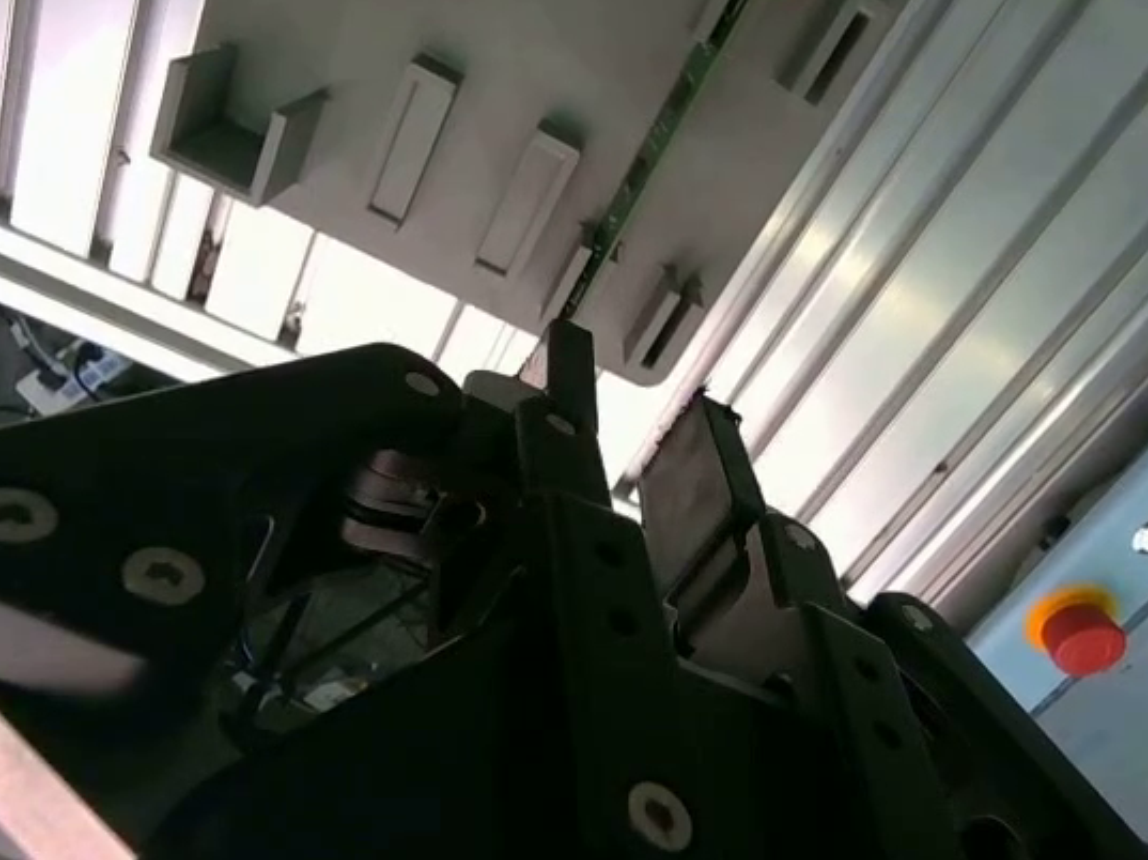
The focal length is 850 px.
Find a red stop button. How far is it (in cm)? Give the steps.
Location: (1082, 638)
Opposite edges: (1068, 606), (1101, 671)
Span in pixels = √((1101 - 1068)² + (671 - 606)²) = 73 px
True span ≈ 2.9 cm
Depth = focal length · true span / span in pixels = 850 · 2.9 / 73 = 33.8 cm
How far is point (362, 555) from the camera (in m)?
0.108
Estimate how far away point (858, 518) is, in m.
0.390
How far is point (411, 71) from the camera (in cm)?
28.0
